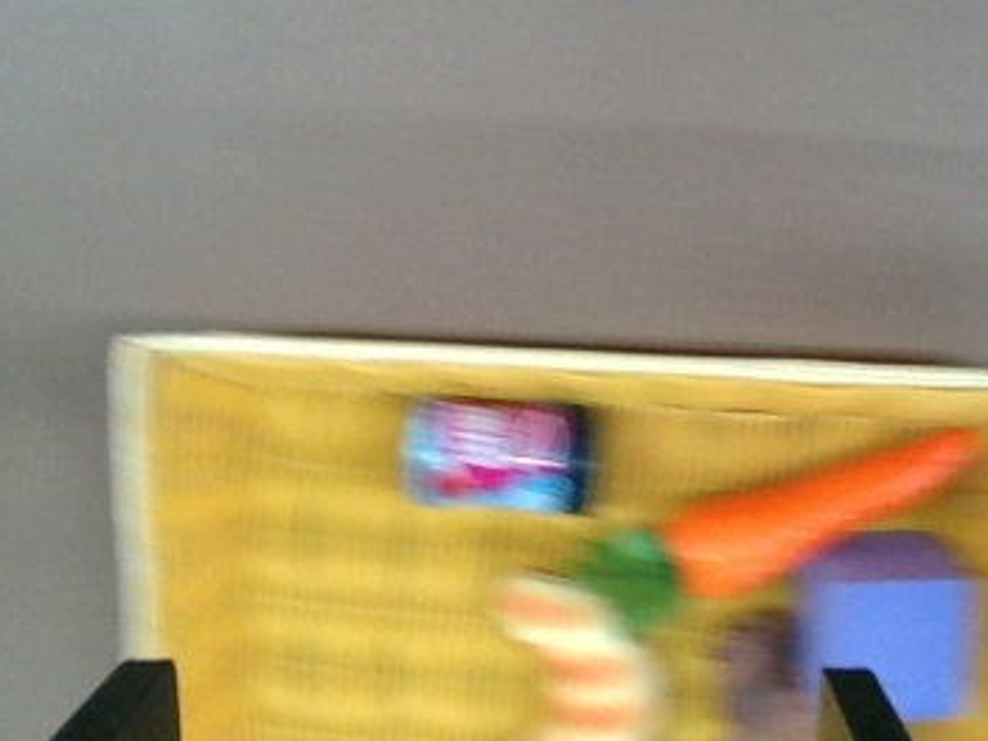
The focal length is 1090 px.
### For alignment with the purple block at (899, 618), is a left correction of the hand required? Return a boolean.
False

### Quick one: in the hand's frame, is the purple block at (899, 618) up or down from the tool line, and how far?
You'd move 10.7 centimeters down.

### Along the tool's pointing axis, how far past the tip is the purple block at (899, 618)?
Roughly 27.5 centimeters ahead of the tips.

